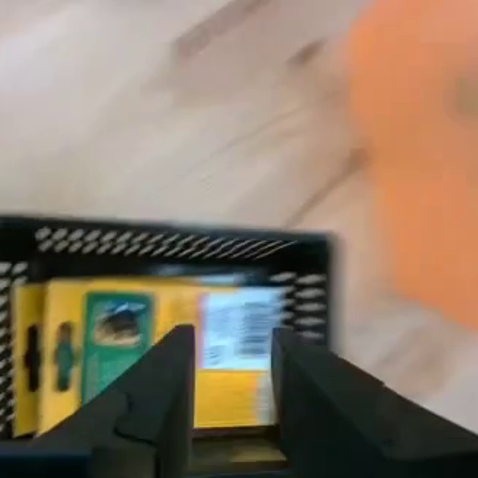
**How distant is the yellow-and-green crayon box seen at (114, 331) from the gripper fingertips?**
11.9 cm

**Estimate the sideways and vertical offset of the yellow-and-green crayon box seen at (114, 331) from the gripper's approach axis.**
4.6 cm left and 4.9 cm down

